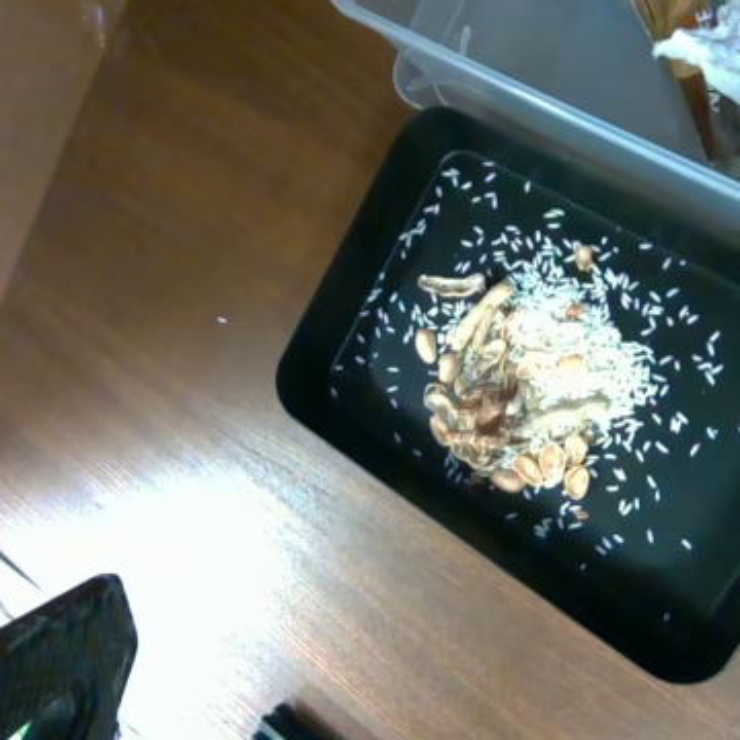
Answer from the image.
[request] Is the brown scrap at (695,95) within 50 millimeters of the gripper's line of approach?
A: Yes
B: No
[reply] B: No
